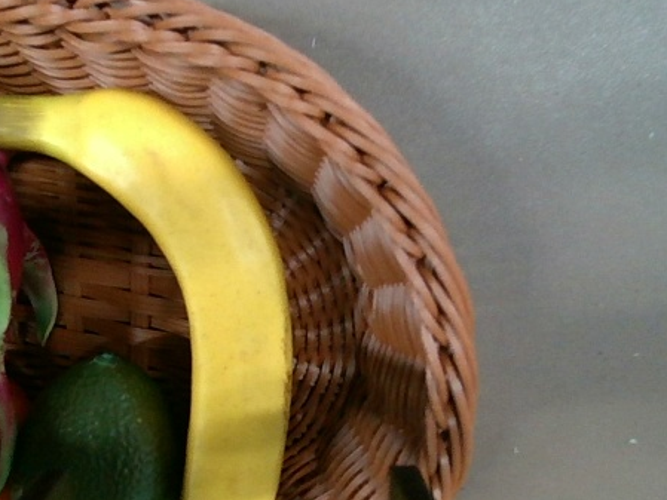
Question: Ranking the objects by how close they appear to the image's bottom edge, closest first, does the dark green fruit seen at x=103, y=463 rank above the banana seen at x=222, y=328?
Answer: yes

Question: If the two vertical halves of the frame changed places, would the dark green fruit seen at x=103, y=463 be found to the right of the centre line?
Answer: yes

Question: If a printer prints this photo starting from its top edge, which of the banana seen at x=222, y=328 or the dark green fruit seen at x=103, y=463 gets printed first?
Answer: the banana

